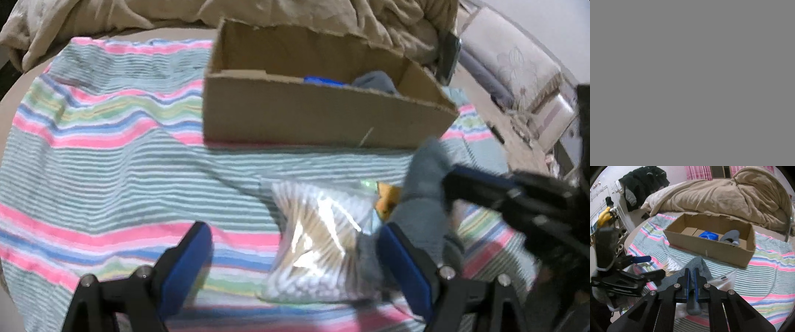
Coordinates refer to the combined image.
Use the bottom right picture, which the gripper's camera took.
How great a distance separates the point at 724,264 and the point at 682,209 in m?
0.506

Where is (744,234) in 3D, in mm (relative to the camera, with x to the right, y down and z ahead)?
(174, -50, 211)

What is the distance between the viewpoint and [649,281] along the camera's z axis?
0.112 metres

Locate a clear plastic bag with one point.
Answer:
[724, 279]

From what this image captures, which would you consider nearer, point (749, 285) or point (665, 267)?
point (749, 285)

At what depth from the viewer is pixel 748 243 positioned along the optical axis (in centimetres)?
18.8

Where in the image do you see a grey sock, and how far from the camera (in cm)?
[698,264], 13.2 cm

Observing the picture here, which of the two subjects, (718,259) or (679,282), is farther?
(718,259)

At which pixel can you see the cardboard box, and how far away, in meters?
[709, 248], 0.179 meters

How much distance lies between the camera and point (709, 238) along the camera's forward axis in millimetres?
226

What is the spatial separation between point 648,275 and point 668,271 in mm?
74

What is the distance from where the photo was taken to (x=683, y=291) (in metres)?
0.072

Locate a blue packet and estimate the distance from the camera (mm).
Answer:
(708, 235), 234 mm

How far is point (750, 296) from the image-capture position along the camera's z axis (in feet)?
0.381

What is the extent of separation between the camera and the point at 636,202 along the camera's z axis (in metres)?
0.881

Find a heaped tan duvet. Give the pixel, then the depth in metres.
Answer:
(724, 198), 0.346 metres

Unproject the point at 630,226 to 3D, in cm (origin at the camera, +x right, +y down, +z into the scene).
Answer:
(-128.8, -50.3, 125.5)

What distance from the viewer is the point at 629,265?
153 millimetres

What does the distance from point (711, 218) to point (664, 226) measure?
0.914ft

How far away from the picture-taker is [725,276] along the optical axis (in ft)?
0.408

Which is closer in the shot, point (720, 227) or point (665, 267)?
point (665, 267)

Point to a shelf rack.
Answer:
[619, 237]

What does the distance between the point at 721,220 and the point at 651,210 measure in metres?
0.654
